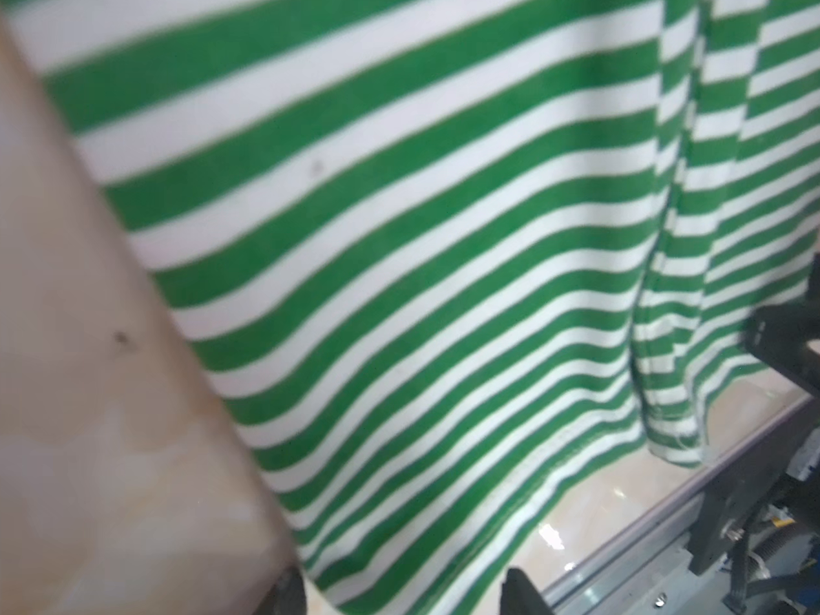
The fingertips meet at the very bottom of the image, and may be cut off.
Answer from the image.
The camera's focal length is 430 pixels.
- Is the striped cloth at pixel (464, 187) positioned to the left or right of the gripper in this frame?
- right
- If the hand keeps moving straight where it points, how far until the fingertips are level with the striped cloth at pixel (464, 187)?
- ~8 millimeters
